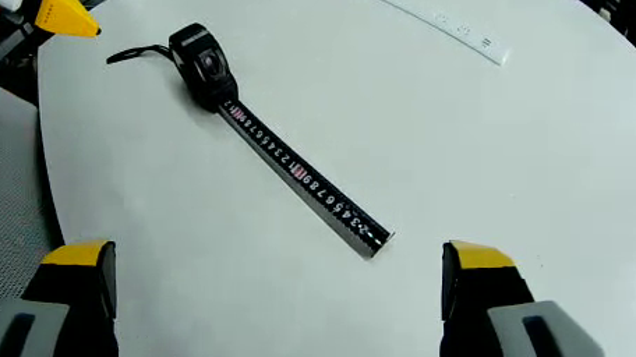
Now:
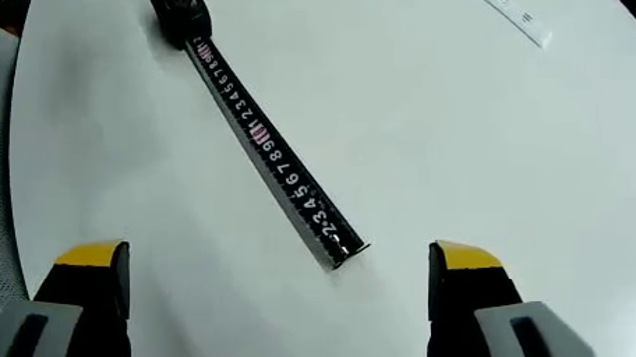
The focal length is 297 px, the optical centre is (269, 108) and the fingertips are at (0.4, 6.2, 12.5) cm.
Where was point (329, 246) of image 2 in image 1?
[367, 240]
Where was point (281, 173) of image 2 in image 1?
[321, 197]
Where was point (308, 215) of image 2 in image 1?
[347, 222]
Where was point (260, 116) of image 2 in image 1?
[296, 158]
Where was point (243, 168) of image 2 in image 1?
[290, 198]
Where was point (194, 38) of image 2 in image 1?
[225, 102]
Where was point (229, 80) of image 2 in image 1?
[265, 134]
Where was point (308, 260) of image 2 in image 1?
[352, 254]
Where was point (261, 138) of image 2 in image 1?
[300, 175]
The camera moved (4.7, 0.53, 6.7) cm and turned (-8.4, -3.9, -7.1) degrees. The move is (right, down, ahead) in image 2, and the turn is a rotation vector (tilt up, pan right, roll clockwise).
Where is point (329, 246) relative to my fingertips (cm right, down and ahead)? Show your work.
In image 1: (367, 240)
Lens distortion: too large to triangulate
Depth ≈ 15.5 cm
Right of the camera ≈ 3.5 cm
Down from the camera ≈ 7.9 cm
Offset = (right, down, depth) − fingertips = (3.5, 7.9, 15.5) − (0.4, 6.2, 12.5) = (3.1, 1.7, 3.0) cm
Would closing now pinch that exact spot? no
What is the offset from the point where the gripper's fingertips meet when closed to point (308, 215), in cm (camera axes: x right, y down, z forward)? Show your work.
In image 1: (347, 222)
Lens distortion: too large to triangulate
Depth ≈ 16.8 cm
Right of the camera ≈ 2.4 cm
Down from the camera ≈ 6.4 cm
Offset = (right, down, depth) − fingertips = (2.4, 6.4, 16.8) − (0.4, 6.2, 12.5) = (2.0, 0.2, 4.3) cm
Would closing now pinch that exact spot? no
